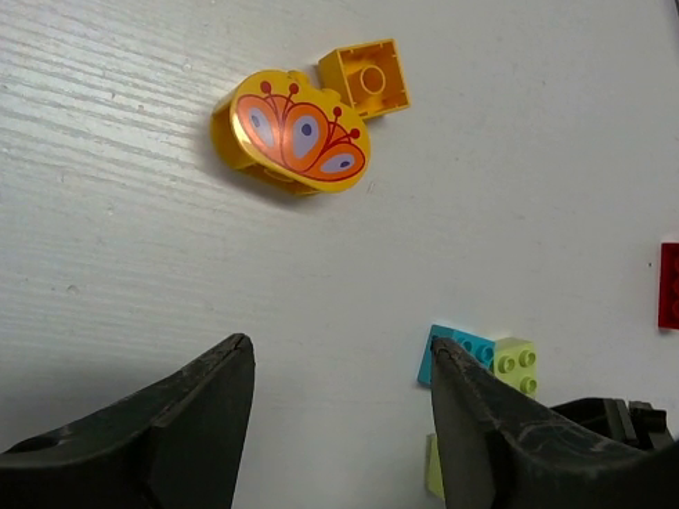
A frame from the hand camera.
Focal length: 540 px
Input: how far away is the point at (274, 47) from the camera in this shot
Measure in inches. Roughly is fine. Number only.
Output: 10
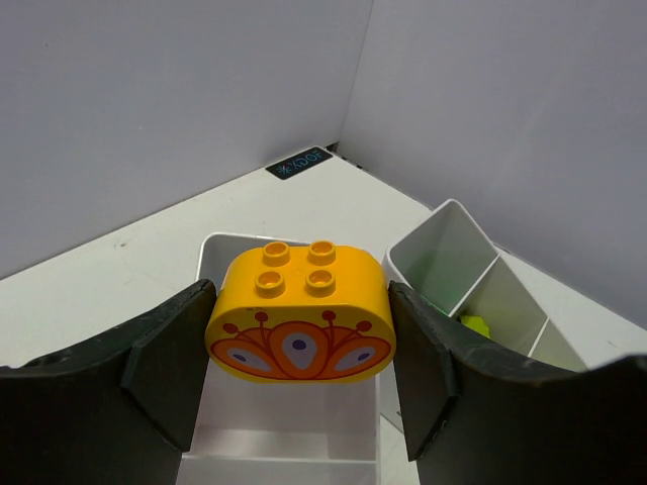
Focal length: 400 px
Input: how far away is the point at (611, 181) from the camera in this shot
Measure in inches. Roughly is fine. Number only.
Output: 17
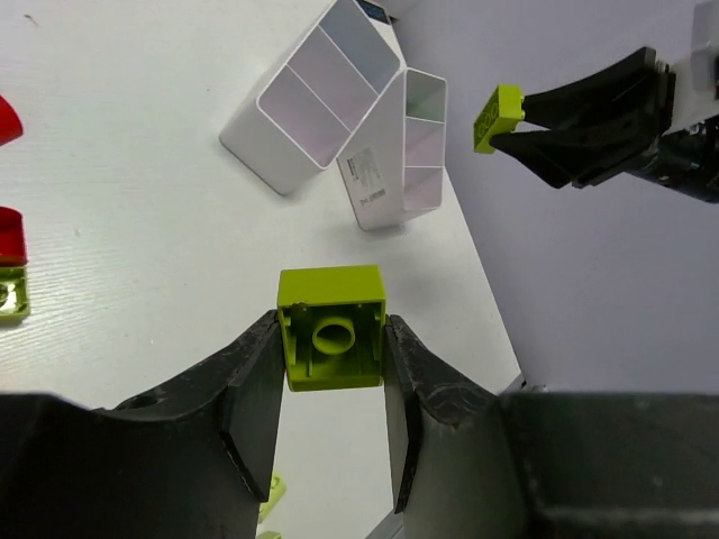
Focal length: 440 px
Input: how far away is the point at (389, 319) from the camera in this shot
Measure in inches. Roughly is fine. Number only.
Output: 5
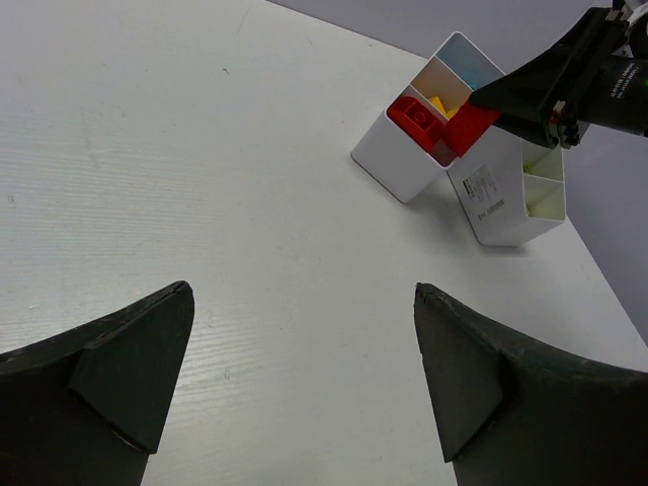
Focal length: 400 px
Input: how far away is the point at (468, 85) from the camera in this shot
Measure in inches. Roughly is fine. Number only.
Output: 18
